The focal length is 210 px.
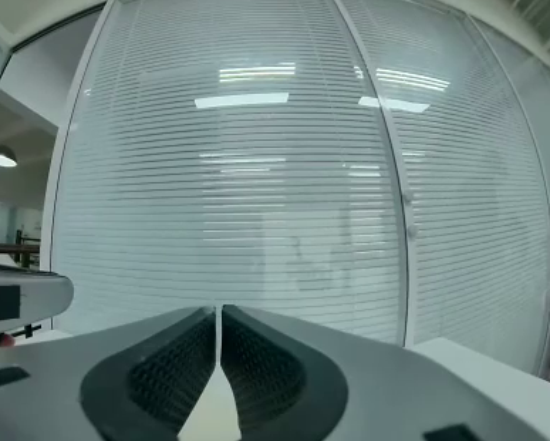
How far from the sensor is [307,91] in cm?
62.0

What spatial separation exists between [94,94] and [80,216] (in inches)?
18.93

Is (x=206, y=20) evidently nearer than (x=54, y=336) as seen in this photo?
No

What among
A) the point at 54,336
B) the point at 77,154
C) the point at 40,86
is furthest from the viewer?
the point at 40,86

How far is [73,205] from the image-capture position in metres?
0.478

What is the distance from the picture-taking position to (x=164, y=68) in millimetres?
575

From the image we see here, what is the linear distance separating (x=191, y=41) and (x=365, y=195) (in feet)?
2.655

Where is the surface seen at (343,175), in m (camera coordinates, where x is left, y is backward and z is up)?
(-0.193, -0.597, 0.121)

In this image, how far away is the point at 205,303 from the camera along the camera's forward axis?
51.1 cm

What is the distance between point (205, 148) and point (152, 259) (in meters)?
0.344

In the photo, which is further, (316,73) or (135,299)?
(316,73)

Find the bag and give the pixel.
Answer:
(202, 436)

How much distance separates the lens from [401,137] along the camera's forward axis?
635mm

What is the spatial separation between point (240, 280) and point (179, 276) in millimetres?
160

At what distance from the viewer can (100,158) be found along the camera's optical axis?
20.02 inches

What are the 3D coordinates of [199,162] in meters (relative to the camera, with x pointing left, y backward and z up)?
(0.205, -0.551, 0.161)

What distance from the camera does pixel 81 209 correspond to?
0.482 meters

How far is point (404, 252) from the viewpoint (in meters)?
0.595
